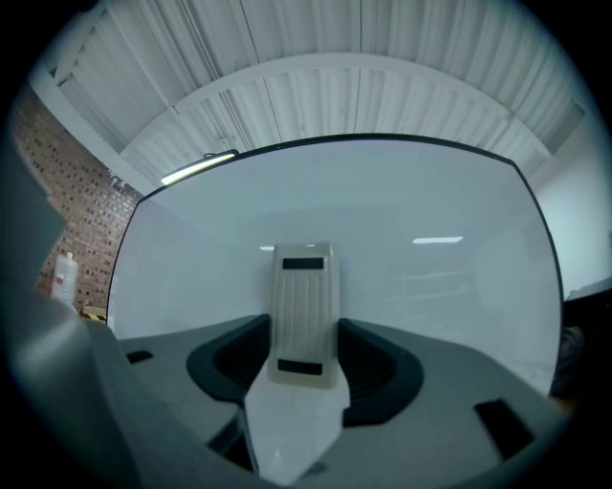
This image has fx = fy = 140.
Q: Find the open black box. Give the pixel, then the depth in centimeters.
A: The camera can't see the open black box from here.
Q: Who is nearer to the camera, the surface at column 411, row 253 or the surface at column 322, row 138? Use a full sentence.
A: Comparing the surface at column 411, row 253 and the surface at column 322, row 138, the smaller distance from the camera belongs to the surface at column 411, row 253.
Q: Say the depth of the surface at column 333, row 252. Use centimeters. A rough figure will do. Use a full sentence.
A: The camera sees the surface at column 333, row 252 at a depth of 11 cm.
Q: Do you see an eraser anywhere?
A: yes
